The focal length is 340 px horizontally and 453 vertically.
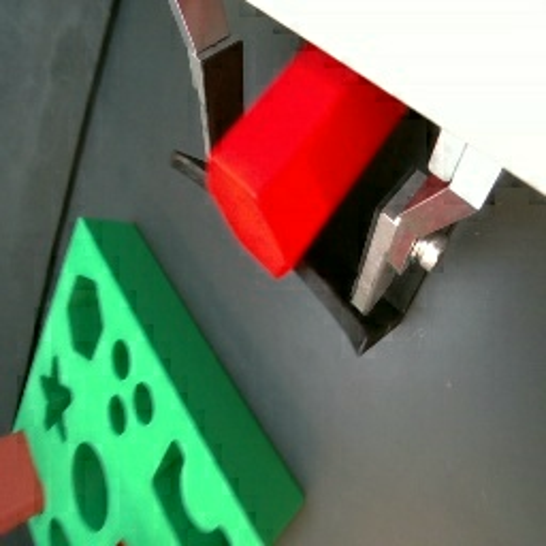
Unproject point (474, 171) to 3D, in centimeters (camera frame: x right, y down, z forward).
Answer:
(5.3, -2.0, 8.5)

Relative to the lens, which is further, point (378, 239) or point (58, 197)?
point (58, 197)

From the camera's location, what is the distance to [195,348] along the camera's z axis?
248 mm

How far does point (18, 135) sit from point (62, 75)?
6.6cm

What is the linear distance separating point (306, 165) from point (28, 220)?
362 millimetres

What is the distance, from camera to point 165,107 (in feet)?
0.930

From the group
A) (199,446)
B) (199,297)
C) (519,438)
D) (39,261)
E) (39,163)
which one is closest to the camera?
(519,438)

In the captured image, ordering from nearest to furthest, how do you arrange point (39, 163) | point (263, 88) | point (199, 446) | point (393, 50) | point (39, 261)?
point (393, 50) < point (199, 446) < point (263, 88) < point (39, 163) < point (39, 261)

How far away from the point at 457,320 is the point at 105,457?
250mm

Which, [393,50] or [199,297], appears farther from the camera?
[199,297]

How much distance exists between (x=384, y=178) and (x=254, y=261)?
0.097 meters

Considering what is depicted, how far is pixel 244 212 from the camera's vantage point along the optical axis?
0.424ft

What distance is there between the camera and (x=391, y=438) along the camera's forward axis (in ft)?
0.618

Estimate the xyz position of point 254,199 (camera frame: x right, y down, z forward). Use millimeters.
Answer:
(-4, -19, 114)

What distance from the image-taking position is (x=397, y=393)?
186mm

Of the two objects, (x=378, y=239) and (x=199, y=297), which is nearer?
(x=378, y=239)

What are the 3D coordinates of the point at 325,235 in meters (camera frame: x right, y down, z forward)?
(0.035, -0.018, 0.201)

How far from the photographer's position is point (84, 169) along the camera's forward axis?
0.350 m

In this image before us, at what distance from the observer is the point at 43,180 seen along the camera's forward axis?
1.144 feet

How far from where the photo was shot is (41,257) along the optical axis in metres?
0.375

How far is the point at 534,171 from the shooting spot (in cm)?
6.1

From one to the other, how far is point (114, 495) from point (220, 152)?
223 mm

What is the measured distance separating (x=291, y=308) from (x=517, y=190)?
0.427ft
